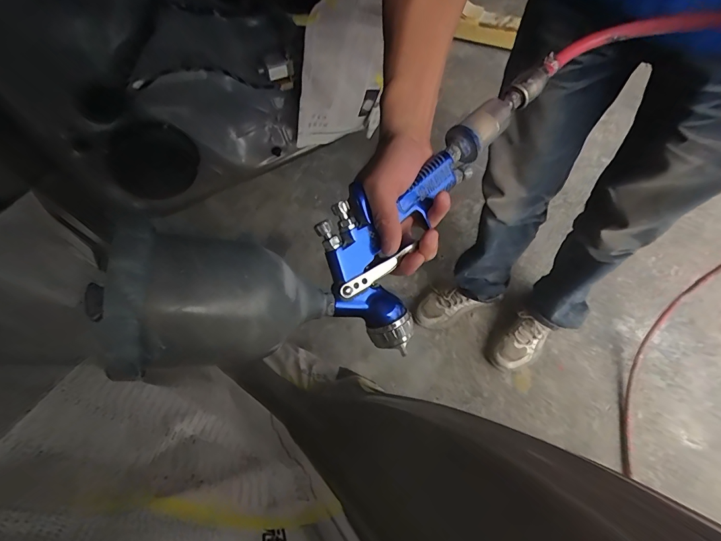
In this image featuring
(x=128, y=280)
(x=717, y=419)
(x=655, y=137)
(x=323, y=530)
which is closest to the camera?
(x=128, y=280)

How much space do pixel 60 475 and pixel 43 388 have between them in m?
0.094

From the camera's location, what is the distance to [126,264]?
215mm

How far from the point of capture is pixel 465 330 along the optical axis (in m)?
1.056

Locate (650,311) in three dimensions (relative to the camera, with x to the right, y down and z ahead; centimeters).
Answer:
(81.8, 11.7, 107.1)

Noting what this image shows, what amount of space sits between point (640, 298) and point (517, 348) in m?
0.421

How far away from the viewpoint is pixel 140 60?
1.988ft

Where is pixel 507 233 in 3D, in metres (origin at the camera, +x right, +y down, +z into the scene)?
(0.308, -0.078, 0.795)

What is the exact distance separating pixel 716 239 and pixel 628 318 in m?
0.406

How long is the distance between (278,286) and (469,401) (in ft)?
2.868

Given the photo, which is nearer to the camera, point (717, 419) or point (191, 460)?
point (191, 460)

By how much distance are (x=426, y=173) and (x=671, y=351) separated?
1.080 meters

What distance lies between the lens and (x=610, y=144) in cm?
123.1

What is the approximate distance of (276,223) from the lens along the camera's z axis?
126.3cm

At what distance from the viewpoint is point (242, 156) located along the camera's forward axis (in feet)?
2.742

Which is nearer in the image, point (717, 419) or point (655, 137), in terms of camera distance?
point (655, 137)

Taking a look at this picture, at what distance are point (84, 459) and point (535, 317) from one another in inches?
35.81

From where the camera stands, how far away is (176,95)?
2.230ft

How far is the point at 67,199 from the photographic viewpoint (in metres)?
0.740

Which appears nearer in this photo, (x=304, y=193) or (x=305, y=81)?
(x=305, y=81)

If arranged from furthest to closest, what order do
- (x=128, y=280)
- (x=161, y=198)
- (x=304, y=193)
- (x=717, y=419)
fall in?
(x=304, y=193)
(x=717, y=419)
(x=161, y=198)
(x=128, y=280)

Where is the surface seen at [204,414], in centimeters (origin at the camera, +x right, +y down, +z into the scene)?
(-17.1, 15.8, 41.5)

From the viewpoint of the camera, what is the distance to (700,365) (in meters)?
0.998
